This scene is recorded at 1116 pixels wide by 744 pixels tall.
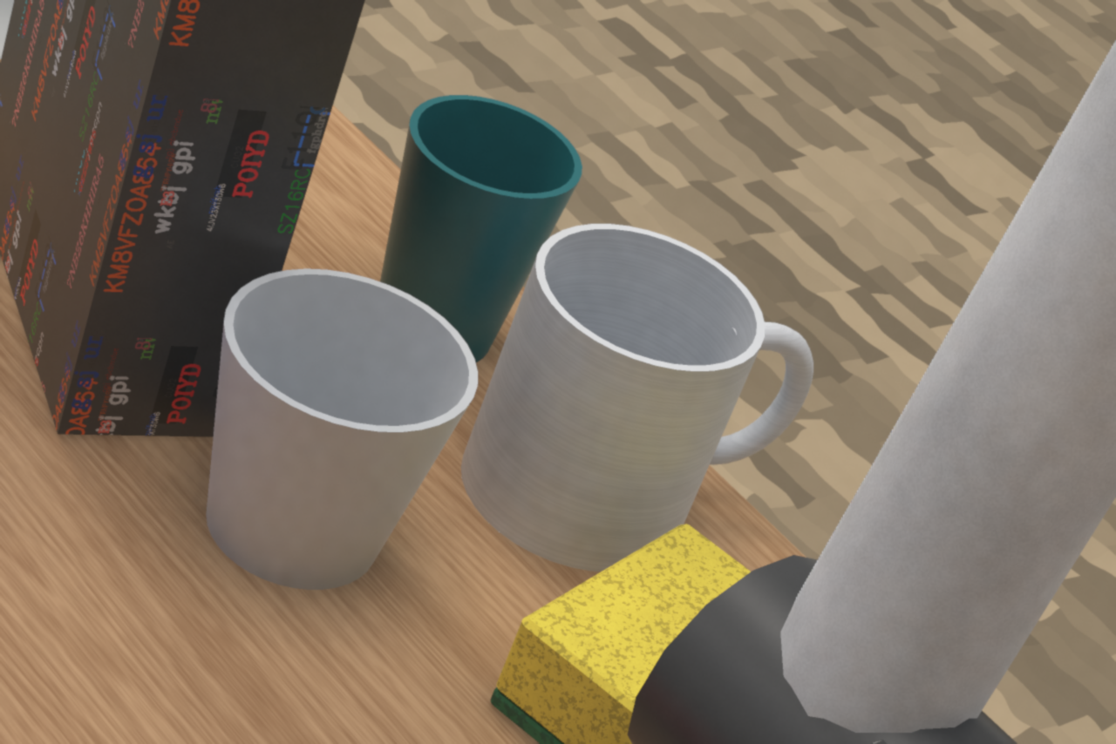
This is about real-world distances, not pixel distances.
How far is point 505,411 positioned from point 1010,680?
1715 mm

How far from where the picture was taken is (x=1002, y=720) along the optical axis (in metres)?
2.544

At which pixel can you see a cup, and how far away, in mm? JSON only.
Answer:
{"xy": [309, 464], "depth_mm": 876}

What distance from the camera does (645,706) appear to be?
76.0 cm

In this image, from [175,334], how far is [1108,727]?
1804 millimetres

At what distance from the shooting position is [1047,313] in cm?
67.4

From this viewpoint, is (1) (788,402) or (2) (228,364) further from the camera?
(1) (788,402)

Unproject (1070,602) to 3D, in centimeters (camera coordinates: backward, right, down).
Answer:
(-272.5, 50.0, 22.5)

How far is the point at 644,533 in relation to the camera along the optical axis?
3.180 feet

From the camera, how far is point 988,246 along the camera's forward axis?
3.247 metres

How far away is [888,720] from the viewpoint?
28.58 inches

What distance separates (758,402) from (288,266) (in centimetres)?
180.1

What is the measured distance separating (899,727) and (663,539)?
21.8 centimetres

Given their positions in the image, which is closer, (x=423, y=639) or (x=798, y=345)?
(x=423, y=639)

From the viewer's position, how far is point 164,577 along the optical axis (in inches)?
35.49

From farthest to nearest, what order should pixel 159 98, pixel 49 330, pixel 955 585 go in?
pixel 49 330
pixel 159 98
pixel 955 585

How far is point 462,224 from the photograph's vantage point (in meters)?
0.998

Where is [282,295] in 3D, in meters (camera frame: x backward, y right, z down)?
(-0.920, -0.091, -0.025)
